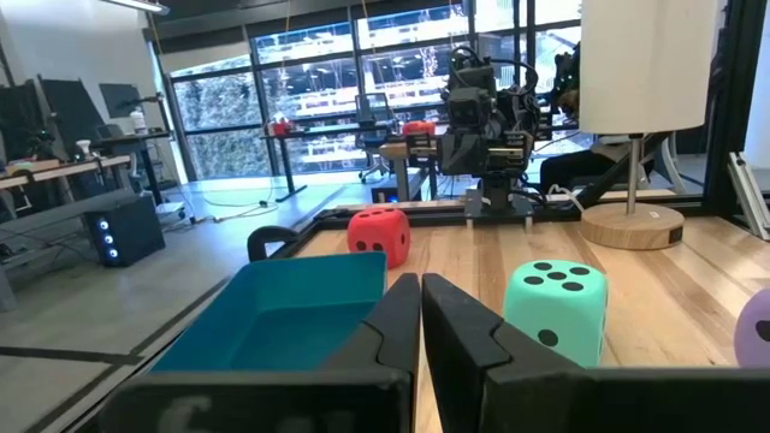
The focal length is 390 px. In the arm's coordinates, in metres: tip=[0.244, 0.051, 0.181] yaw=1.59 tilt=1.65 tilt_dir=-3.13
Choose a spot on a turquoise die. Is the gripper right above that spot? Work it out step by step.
Turquoise die: at (555, 307)
Spot straight below the gripper: below the picture
Offset right in the picture: about 0.117 m
Offset up in the picture: about 0.197 m
Picture right, in the arm's axes = (cos(yaw), sin(yaw)) = (cos(1.59), sin(1.59)) = (-0.019, 1.000)
Picture up, in the arm's axes = (-sin(yaw), cos(yaw)) = (-1.000, -0.019)
Move = offset right * picture right + offset up * picture up = 0.117 * (-0.019, 1.000) + 0.197 * (-1.000, -0.019) = (-0.199, 0.113) m
Target = tip + move = (0.244, 0.051) + (-0.199, 0.113) = (0.045, 0.164) m
Distance to move = sqrt((-0.199)^2 + 0.113^2) = 0.229 m
Lined up (within 0.02 m)? 0.229 >= 0.02, so no
